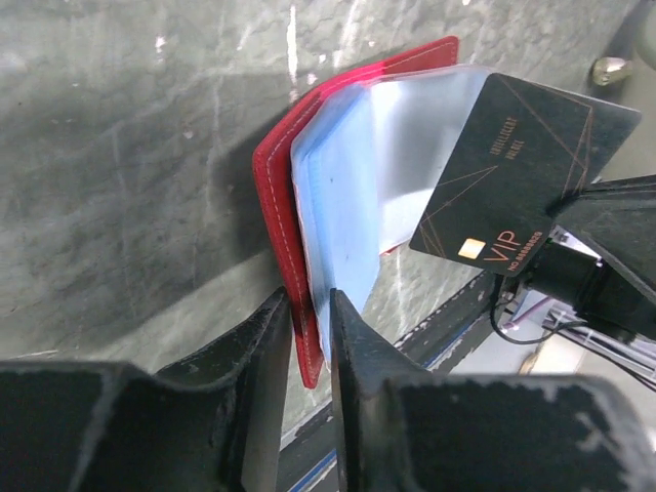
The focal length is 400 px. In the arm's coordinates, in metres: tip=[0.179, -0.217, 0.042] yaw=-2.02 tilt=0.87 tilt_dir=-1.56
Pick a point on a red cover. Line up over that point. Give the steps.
Red cover: pixel (272, 164)
Spot straight below the gripper: (265, 261)
Offset right in the image ≈ -0.014 m
Offset up in the image ≈ 0.053 m
Image right, in the arm's axes = (cos(yaw), sin(yaw)) = (cos(-2.02), sin(-2.02)) = (-0.434, -0.901)
Image up, in the arm's axes = (-sin(yaw), cos(yaw)) = (0.901, -0.434)
Move = offset right × image right + offset up × image up = -0.014 × (-0.434, -0.901) + 0.053 × (0.901, -0.434) = (0.054, -0.010) m
Goal = tip + move = (0.179, -0.217) + (0.054, -0.010) = (0.233, -0.227) m
Length of the move = √(0.054² + (-0.010)²) = 0.055 m
Lined up before moving (within 0.02 m)? 0.055 ≥ 0.02, so no
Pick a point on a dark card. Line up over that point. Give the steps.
Dark card: pixel (534, 142)
Spot straight below the gripper: (265, 261)
Offset right in the image ≈ 0.075 m
Offset up in the image ≈ 0.049 m
Image right, in the arm's axes = (cos(yaw), sin(yaw)) = (cos(-2.02), sin(-2.02)) = (-0.434, -0.901)
Image up, in the arm's axes = (-sin(yaw), cos(yaw)) = (0.901, -0.434)
Move = offset right × image right + offset up × image up = 0.075 × (-0.434, -0.901) + 0.049 × (0.901, -0.434) = (0.012, -0.089) m
Goal = tip + move = (0.179, -0.217) + (0.012, -0.089) = (0.191, -0.306) m
Length of the move = √(0.012² + (-0.089)²) = 0.090 m
Lined up before moving (within 0.02 m)? 0.090 ≥ 0.02, so no
